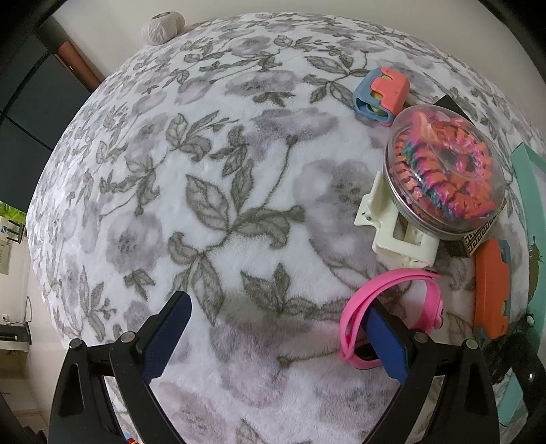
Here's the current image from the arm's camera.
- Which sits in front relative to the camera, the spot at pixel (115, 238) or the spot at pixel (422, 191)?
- The spot at pixel (422, 191).
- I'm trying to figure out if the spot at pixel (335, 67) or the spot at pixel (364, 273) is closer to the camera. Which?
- The spot at pixel (364, 273).
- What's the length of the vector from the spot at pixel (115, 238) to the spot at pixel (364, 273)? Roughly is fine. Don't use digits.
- Eight inches.
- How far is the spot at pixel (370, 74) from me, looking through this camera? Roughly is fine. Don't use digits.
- Five inches.
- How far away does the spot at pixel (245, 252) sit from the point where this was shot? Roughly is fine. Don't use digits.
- Five inches.
